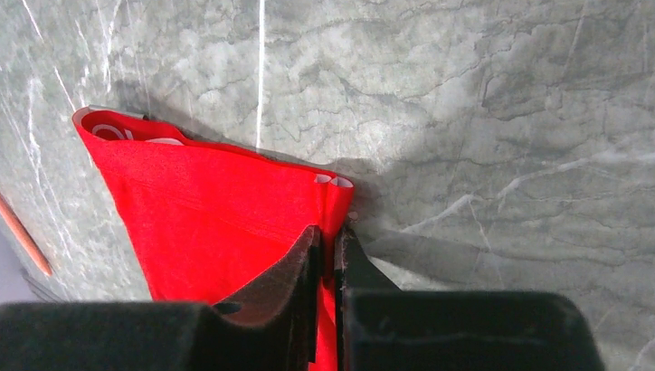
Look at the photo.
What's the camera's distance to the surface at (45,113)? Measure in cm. 29.5 cm
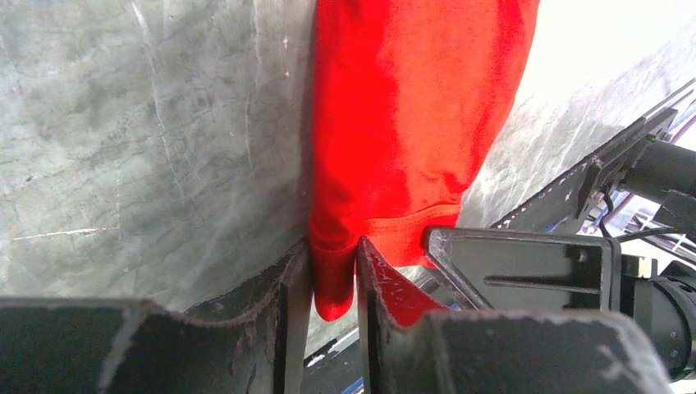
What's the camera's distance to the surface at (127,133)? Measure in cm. 9.0 cm
